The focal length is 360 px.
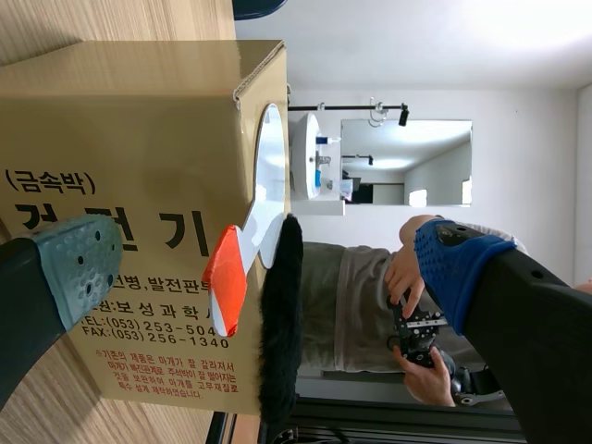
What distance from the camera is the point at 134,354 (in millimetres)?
180

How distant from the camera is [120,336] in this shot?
0.173 meters

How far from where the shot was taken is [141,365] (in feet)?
0.606

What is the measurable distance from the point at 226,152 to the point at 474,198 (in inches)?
97.17

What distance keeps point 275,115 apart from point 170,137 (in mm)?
53

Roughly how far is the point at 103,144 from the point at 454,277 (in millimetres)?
113

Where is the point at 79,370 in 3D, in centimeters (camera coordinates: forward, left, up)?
(19.7, 12.3, -8.3)

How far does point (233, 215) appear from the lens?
125 millimetres

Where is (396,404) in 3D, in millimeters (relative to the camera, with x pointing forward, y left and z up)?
(762, -201, -393)

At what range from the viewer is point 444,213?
233.4 cm

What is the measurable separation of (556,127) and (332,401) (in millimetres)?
2295

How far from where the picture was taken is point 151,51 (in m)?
0.167

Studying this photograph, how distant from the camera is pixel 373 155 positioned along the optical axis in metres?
2.556

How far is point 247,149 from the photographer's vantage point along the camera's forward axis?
11.6 centimetres

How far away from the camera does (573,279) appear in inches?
87.75

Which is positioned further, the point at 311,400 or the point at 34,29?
the point at 311,400

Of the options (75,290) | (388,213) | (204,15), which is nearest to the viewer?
(75,290)

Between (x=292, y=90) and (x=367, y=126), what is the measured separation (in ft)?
1.848

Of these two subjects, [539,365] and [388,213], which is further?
[388,213]

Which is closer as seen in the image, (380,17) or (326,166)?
(380,17)

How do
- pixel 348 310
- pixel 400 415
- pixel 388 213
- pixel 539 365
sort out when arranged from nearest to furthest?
pixel 539 365 → pixel 400 415 → pixel 348 310 → pixel 388 213

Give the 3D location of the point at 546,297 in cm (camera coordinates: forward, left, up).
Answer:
(6.6, -4.5, -1.4)

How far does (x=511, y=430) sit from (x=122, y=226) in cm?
86.8
